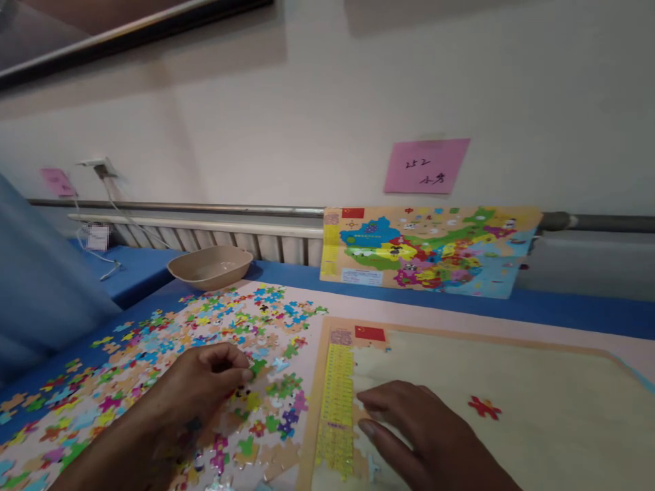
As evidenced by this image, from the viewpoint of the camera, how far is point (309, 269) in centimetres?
68.6

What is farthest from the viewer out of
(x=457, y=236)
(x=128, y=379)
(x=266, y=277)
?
(x=266, y=277)

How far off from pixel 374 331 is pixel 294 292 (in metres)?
0.214

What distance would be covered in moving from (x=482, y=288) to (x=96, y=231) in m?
1.400

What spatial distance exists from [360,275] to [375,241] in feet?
0.407

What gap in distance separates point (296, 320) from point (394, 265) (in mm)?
297

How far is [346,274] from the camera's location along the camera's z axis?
60.2 centimetres

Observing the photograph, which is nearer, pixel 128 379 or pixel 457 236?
pixel 128 379

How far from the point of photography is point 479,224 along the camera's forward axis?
52.9 centimetres

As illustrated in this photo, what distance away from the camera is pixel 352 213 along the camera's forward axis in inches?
21.78

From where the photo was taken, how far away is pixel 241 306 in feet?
1.591

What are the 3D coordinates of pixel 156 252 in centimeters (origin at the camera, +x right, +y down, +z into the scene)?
(-72.6, 3.9, 80.1)

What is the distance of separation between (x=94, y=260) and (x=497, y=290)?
129.1 cm

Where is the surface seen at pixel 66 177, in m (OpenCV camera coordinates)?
(-1.151, -0.409, 0.761)

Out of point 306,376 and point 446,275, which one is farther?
point 446,275

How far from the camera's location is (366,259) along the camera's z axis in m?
0.588

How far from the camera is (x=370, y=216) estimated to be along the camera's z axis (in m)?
0.554

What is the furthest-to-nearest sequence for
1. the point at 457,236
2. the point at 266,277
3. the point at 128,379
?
the point at 266,277, the point at 457,236, the point at 128,379

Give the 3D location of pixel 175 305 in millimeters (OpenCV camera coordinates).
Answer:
(-379, 200, 476)

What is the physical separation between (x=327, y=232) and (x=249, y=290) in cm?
29.6

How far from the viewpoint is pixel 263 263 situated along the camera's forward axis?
71.0 centimetres

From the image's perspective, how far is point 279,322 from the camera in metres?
0.444

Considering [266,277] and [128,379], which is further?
[266,277]
